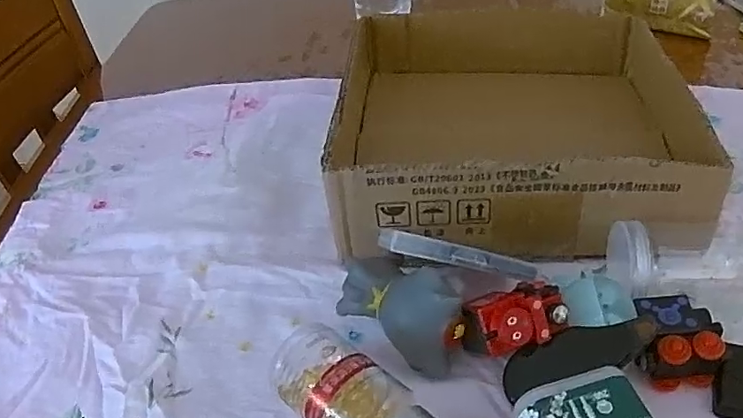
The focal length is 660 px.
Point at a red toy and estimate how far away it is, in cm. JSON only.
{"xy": [527, 315], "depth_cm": 33.9}
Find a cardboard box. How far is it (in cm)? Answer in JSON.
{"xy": [512, 133], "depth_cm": 50.9}
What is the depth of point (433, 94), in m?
0.556
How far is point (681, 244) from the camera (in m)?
0.408
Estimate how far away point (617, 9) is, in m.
0.667
